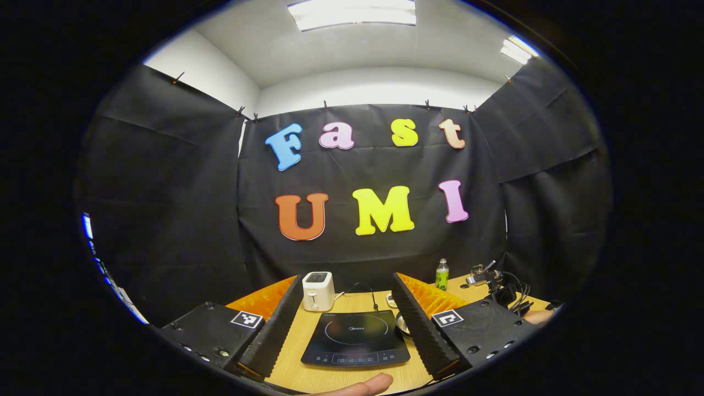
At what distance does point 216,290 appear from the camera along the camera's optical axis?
59.1 cm

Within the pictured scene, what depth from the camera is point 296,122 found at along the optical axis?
1.091 m

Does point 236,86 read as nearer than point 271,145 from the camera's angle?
No

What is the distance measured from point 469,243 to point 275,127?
157.2 cm

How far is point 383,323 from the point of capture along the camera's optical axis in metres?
0.453

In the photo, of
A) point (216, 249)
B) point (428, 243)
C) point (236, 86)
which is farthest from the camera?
point (236, 86)

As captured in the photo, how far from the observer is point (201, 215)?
2.174 ft

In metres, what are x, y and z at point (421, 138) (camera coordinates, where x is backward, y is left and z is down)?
(-1.067, -0.491, -0.488)

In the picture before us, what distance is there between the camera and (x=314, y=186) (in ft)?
3.313

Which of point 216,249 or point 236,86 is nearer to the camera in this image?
point 216,249

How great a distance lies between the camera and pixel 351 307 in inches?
25.41

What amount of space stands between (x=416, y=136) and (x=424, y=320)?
1223 mm

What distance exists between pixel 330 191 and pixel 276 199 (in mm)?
331

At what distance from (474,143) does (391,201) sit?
847 millimetres

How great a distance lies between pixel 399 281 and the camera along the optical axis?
0.418 ft

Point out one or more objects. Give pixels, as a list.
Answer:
- cooktop (355, 336)

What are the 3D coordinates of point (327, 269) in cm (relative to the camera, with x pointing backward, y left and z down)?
(-91.8, 12.8, 44.2)

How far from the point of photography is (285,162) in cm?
102.9
